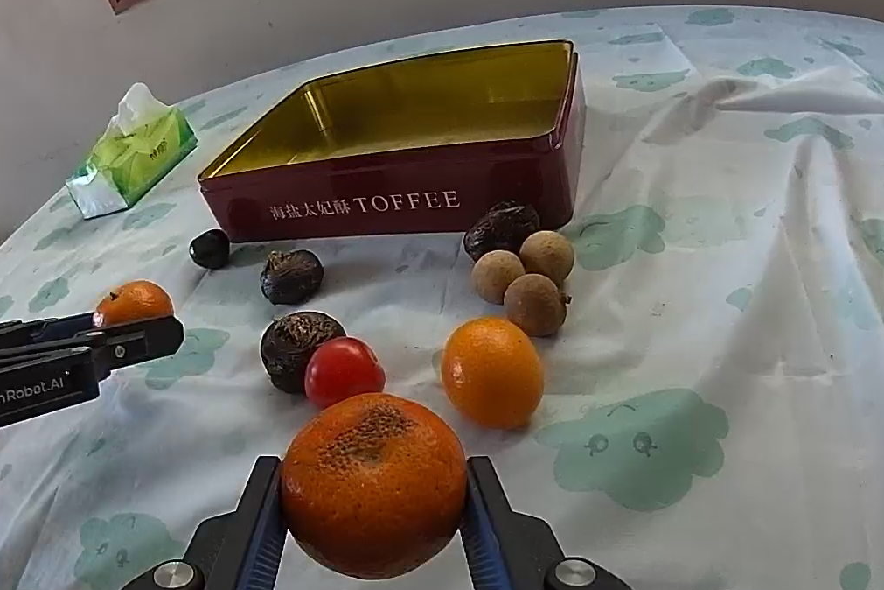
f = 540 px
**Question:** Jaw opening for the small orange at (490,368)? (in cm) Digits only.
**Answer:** 3.6

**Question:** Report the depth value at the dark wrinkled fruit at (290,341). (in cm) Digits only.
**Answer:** 22.6

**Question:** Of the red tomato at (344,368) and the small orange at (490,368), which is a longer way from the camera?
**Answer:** red tomato

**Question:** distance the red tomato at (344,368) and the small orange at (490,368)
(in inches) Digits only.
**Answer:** 2.2

